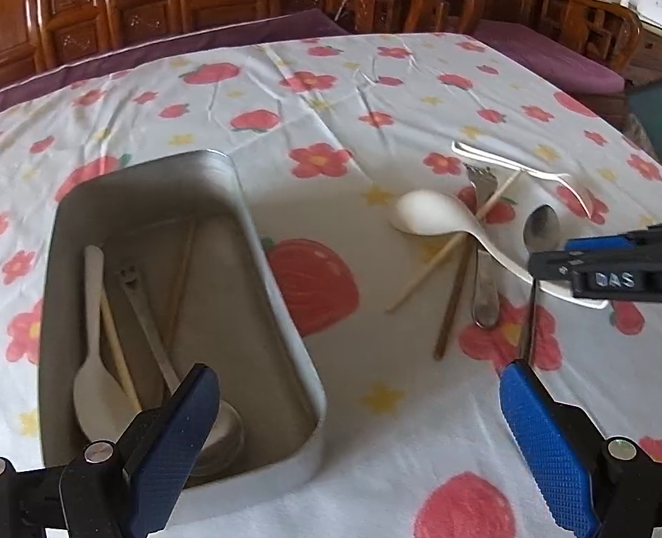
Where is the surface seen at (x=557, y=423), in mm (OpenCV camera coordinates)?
(51, 36, 78)

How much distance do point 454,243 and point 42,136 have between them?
474mm

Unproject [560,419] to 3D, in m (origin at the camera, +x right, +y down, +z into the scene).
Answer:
(0.052, 0.035, 0.079)

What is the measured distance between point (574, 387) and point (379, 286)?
136mm

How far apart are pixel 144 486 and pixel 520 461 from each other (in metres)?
0.18

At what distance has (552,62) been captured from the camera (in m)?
0.87

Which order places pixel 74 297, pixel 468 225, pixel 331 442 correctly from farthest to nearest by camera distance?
1. pixel 468 225
2. pixel 74 297
3. pixel 331 442

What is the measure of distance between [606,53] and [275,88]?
1.22m

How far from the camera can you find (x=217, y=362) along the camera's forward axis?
0.21 metres

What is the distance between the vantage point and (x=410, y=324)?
0.771 ft

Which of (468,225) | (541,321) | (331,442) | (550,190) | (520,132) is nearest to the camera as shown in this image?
(331,442)

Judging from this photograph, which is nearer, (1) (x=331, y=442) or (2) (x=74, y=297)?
(1) (x=331, y=442)

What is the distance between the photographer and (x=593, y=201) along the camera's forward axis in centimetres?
32.6

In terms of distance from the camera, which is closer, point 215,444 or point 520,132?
point 215,444

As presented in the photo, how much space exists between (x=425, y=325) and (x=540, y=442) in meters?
0.15

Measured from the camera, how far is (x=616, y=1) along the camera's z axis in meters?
1.13

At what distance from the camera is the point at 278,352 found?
222mm

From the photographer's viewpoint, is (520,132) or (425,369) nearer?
(425,369)

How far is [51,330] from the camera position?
170 millimetres

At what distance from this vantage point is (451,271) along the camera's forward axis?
0.864 ft

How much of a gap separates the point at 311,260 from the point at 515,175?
7.76 inches

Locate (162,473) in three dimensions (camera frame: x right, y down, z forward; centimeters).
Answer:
(-3.8, 4.5, 7.7)

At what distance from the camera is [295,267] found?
0.866ft
